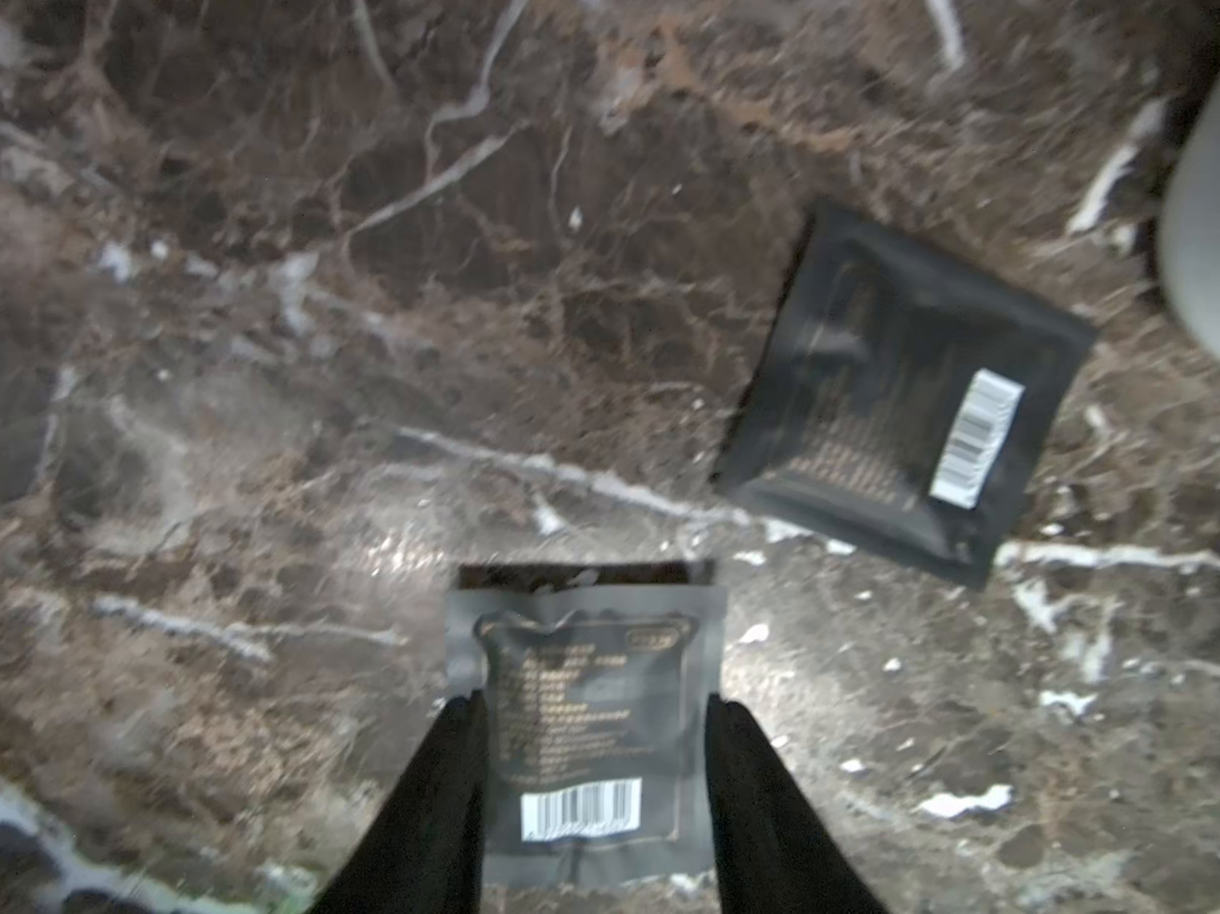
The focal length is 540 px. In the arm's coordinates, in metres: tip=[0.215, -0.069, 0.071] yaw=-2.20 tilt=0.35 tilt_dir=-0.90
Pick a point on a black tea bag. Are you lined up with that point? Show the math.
Black tea bag: at (919, 363)
Where the gripper would land: (591, 589)
Offset right in the image ≈ 0.091 m
Offset up in the image ≈ 0.057 m
Image right, in the arm's axes = (cos(yaw), sin(yaw)) = (cos(-2.20), sin(-2.20)) = (-0.589, -0.808)
Image up, in the arm's axes = (-sin(yaw), cos(yaw)) = (0.808, -0.589)
Move = offset right × image right + offset up × image up = 0.091 × (-0.589, -0.808) + 0.057 × (0.808, -0.589) = (-0.008, -0.107) m
Target = tip + move = (0.215, -0.069) + (-0.008, -0.107) = (0.207, -0.176) m
Distance to move = √((-0.008)² + (-0.107)²) = 0.107 m
Lined up (within 0.02 m)? 0.107 ≥ 0.02, so no
